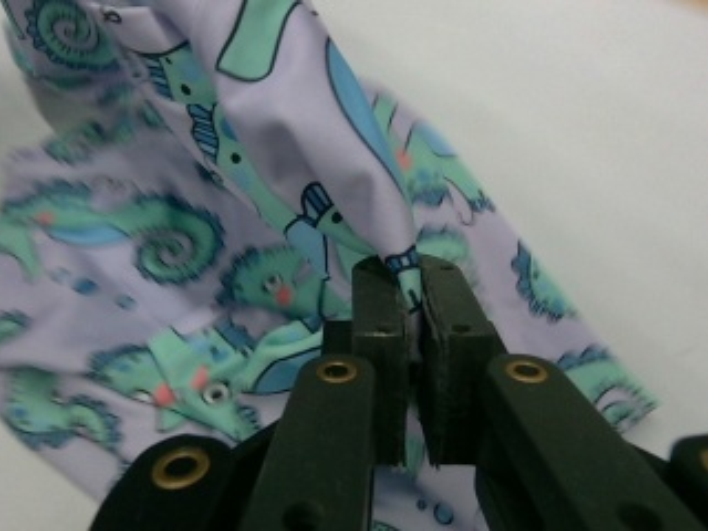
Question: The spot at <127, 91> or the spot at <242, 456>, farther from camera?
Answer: The spot at <127, 91>, it's more distant.

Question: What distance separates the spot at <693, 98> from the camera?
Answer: About 257 mm from the camera.

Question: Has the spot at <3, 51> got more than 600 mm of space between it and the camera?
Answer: No

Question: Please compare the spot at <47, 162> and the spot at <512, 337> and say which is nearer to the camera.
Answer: the spot at <512, 337>

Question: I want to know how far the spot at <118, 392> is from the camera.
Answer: The spot at <118, 392> sits about 174 mm away.

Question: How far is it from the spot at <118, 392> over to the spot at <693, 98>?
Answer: They're about 313 mm apart.

